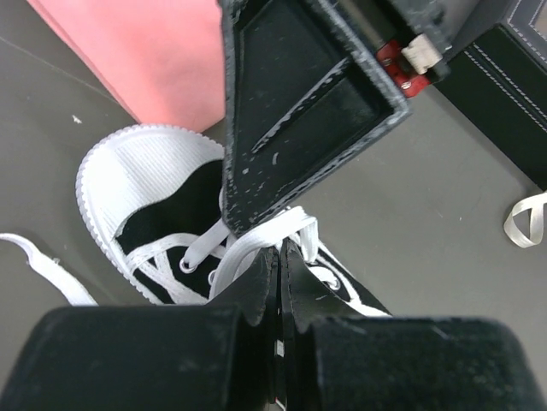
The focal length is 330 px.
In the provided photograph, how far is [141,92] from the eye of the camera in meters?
0.211

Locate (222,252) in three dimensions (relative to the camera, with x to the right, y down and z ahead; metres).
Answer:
(-0.026, 0.022, 0.159)

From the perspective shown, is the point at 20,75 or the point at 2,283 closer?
the point at 2,283

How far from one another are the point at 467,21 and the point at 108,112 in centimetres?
37.9

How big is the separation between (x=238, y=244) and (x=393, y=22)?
3.65 inches

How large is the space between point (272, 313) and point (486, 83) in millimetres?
321

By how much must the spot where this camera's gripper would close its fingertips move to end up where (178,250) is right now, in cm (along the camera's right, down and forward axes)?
(-4.8, 0.2, 0.9)

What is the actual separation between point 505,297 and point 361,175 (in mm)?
170

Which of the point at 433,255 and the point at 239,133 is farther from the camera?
the point at 433,255

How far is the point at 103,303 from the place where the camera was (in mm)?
185

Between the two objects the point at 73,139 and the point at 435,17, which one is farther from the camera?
the point at 73,139

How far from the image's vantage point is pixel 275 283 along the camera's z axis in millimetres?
96

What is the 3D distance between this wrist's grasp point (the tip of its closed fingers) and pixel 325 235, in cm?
10.1

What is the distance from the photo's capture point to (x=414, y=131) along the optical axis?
0.303 meters

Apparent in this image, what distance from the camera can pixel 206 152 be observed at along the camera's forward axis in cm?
19.0

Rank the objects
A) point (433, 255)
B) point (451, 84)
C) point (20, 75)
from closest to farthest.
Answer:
point (20, 75), point (433, 255), point (451, 84)

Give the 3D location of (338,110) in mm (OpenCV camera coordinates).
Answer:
(21, -33, 114)

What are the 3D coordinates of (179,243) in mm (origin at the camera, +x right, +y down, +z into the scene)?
(-47, 18, 160)

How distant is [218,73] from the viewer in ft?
0.767

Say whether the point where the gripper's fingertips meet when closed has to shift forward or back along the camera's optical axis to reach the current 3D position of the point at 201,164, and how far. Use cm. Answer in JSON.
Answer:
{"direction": "forward", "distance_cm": 3.7}

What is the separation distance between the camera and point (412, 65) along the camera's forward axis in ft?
0.319

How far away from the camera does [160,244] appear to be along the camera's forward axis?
6.26 inches

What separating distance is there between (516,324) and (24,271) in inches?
14.39

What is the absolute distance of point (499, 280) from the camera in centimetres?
29.2

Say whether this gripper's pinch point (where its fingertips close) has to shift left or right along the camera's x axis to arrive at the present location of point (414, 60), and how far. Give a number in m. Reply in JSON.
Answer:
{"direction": "right", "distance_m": 0.038}

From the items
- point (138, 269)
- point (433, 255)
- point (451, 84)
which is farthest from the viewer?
point (451, 84)

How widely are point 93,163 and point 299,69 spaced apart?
0.117m
